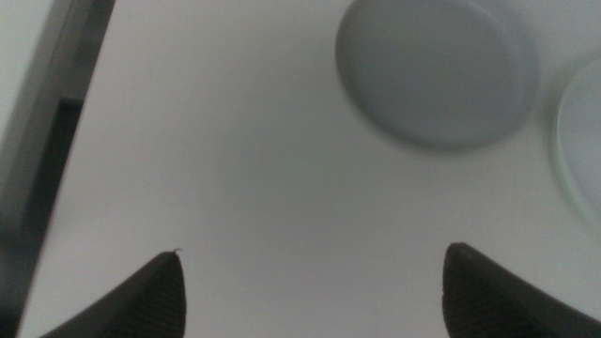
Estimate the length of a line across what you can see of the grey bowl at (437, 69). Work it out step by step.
True span: about 19.2 cm
Opposite edges: (339, 75), (539, 75)
Span in pixels = 539 - 339 = 200 px
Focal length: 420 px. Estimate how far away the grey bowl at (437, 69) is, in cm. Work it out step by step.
Distance = focal length * true span / span in pixels = 420 * 19.2 / 200 = 40.3 cm
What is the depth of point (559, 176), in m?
0.369
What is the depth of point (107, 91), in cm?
37.9
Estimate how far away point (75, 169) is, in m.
0.353
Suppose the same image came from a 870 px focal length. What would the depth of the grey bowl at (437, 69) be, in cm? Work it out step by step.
Distance = focal length * true span / span in pixels = 870 * 19.2 / 200 = 83.5 cm
